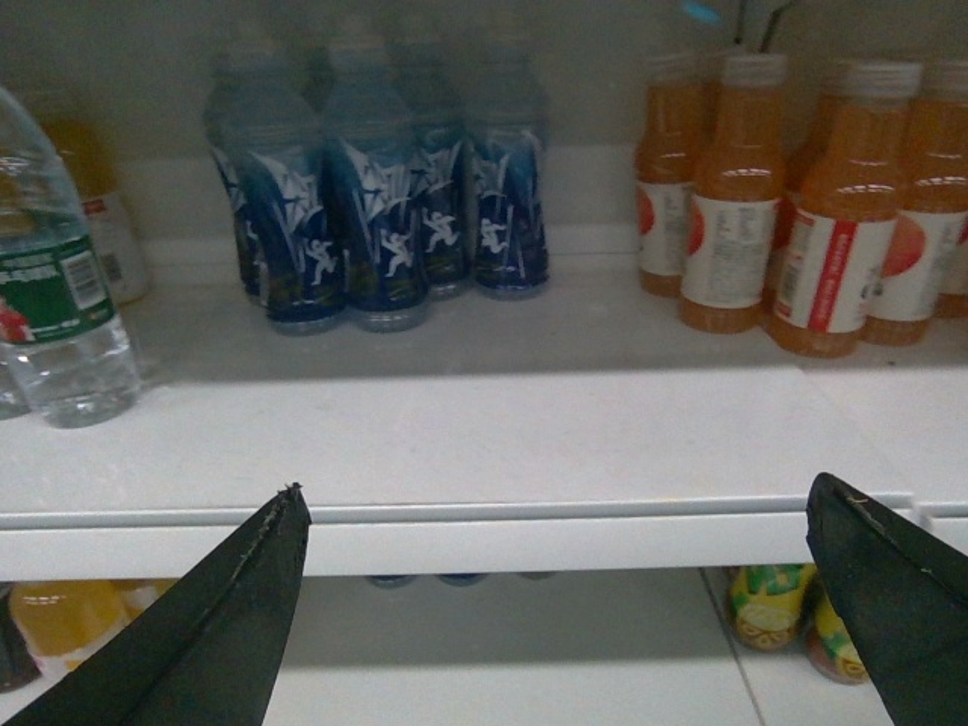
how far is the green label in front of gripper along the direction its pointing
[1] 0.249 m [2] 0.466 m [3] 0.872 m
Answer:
[1] 0.249 m
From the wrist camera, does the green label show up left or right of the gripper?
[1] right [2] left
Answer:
[2] left
